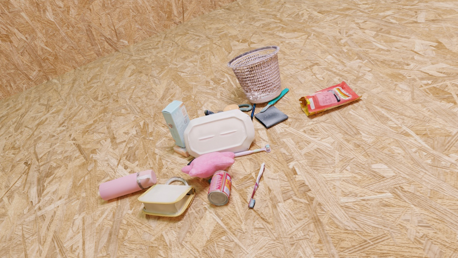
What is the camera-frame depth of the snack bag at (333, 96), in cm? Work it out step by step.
Edges: (302, 110), (353, 90)
Physical size parallel to the image plane ≈ 20.9 cm
Apparent size = √((353 − 302)² + (110 − 90)²) = 55 px
Focal length ≈ 330 px
Depth = focal length × physical size ÷ apparent size = 330 × 20.9 ÷ 55 = 125.4 cm
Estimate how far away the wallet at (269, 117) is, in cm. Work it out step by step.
Edges: (254, 115), (288, 117)
Physical size parallel to the image plane ≈ 13.5 cm
Apparent size = √((288 − 254)² + (117 − 115)²) = 34 px
Depth = focal length × physical size ÷ apparent size = 330 × 13.5 ÷ 34 = 131.0 cm
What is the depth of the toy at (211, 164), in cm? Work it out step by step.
Edges: (187, 174), (234, 153)
Physical size parallel to the image plane ≈ 17.4 cm
Apparent size = √((234 − 187)² + (174 − 153)²) = 51 px
Depth = focal length × physical size ÷ apparent size = 330 × 17.4 ÷ 51 = 112.6 cm
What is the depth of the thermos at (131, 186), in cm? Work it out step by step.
Edges: (99, 193), (156, 176)
Physical size parallel to the image plane ≈ 21.3 cm
Apparent size = √((156 − 99)² + (193 − 176)²) = 59 px
Depth = focal length × physical size ÷ apparent size = 330 × 21.3 ÷ 59 = 119.1 cm
